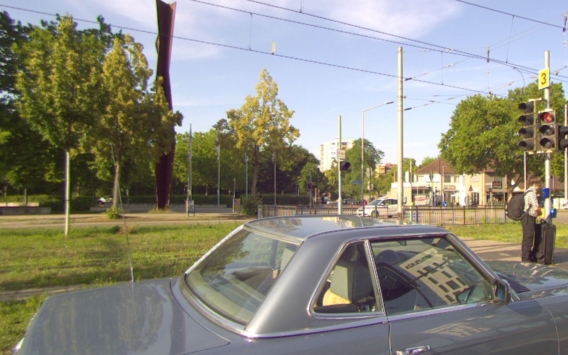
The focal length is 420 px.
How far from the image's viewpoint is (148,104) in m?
28.5

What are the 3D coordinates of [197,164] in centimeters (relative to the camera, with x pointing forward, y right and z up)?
(6193, -1215, 166)

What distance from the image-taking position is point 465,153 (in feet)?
174

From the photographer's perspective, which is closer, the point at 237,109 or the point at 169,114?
the point at 169,114

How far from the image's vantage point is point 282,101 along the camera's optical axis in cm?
3388

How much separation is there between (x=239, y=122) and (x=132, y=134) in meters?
7.05

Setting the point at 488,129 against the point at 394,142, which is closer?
the point at 394,142

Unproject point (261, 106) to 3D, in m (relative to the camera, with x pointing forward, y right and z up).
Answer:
(32.70, -1.65, 5.20)

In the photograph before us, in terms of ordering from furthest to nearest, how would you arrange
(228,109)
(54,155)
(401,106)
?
(54,155) → (228,109) → (401,106)

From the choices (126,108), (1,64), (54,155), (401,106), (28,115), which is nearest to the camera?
(28,115)

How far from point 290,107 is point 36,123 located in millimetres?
20881

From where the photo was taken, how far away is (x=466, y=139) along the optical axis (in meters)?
52.1

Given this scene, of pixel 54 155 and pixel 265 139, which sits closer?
pixel 265 139

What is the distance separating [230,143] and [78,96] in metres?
20.5

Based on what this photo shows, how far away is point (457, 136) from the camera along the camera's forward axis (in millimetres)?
52551

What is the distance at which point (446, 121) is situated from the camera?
5764 centimetres

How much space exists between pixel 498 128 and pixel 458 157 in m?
6.84

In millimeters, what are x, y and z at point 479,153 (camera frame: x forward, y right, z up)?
(58688, 28498, 3318)

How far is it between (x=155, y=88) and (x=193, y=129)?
37761mm

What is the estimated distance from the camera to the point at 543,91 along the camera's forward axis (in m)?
8.80

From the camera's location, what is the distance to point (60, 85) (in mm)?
14325

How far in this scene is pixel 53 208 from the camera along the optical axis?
34873 mm

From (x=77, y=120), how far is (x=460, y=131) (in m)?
47.9
